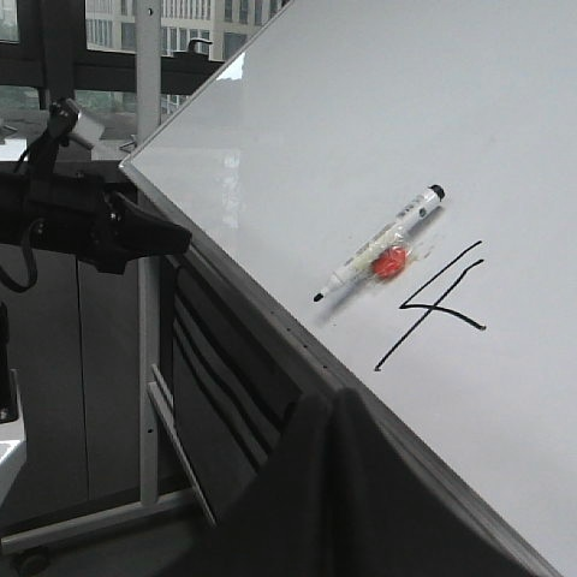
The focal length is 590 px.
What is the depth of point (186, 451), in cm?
90.5
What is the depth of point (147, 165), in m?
0.903
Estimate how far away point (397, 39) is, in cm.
68.2
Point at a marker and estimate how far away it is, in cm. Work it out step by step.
Location: (424, 203)
Edges: (316, 301), (442, 187)
Size in pixels = sqrt((442 - 316)**2 + (301 - 187)**2) = 170 px
Real size ~ 13.2 cm
Distance = focal length * real size / size in pixels = 590 * 13.2 / 170 = 45.8 cm
